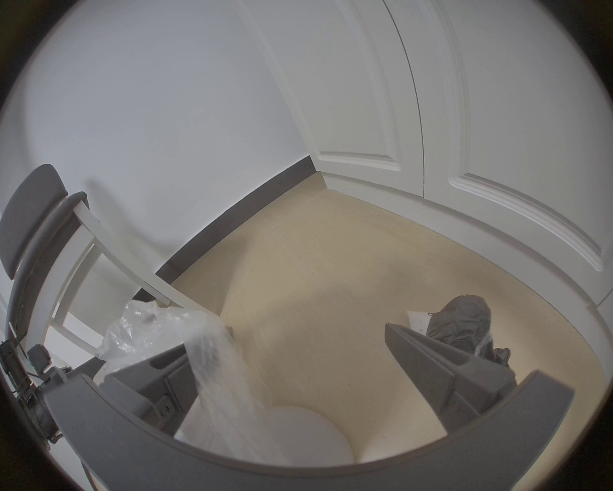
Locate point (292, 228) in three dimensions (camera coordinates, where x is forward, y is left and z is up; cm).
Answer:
(54.0, 4.5, 5.8)

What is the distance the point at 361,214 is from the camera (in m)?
0.45

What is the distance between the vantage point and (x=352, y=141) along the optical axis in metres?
0.34

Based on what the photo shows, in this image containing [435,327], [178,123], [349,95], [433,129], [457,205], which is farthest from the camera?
[178,123]

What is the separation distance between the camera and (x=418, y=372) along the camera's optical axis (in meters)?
0.06

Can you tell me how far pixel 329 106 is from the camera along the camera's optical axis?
30.6 cm

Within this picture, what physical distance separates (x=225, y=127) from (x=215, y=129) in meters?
0.04

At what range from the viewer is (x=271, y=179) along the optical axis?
2.300ft

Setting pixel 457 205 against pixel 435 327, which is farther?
pixel 457 205

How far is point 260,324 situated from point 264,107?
75.9cm

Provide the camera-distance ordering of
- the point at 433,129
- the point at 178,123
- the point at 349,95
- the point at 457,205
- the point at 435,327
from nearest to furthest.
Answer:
the point at 435,327, the point at 433,129, the point at 457,205, the point at 349,95, the point at 178,123

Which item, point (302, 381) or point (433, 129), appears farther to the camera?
point (302, 381)

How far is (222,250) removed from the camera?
0.65 m

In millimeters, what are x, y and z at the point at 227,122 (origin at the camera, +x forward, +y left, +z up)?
(504, 301, 470)

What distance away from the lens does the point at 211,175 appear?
571mm

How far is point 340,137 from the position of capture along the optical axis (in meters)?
0.36

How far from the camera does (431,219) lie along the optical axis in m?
0.30

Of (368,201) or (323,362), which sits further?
(368,201)

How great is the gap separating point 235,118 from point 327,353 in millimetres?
786

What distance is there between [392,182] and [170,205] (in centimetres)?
75.9

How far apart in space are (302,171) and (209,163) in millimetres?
411

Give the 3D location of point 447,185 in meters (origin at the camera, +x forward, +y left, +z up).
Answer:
(0.212, -0.233, 0.101)
